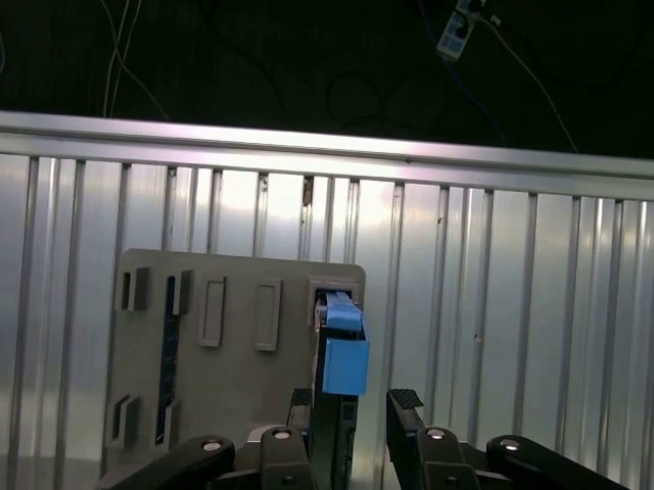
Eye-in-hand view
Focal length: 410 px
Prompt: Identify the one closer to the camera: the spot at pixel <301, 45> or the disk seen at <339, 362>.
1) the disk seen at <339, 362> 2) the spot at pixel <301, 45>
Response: 1) the disk seen at <339, 362>

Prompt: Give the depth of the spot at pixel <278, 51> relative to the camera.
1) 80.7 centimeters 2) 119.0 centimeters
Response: 2) 119.0 centimeters

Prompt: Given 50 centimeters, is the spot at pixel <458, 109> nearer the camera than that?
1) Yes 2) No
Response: 2) No

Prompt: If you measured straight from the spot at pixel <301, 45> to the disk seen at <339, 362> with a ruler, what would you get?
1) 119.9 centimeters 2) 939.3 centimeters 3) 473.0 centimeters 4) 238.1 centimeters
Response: 1) 119.9 centimeters

